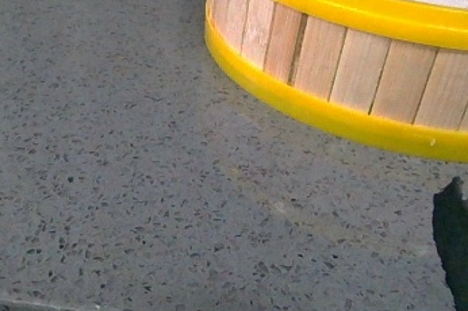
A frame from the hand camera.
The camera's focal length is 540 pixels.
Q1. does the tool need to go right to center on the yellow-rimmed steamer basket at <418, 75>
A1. Yes.

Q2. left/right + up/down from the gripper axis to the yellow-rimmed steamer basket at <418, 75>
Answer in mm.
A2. Right: 97 millimeters; down: 31 millimeters.

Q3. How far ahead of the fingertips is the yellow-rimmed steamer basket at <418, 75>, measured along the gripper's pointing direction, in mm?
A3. 114 millimeters.

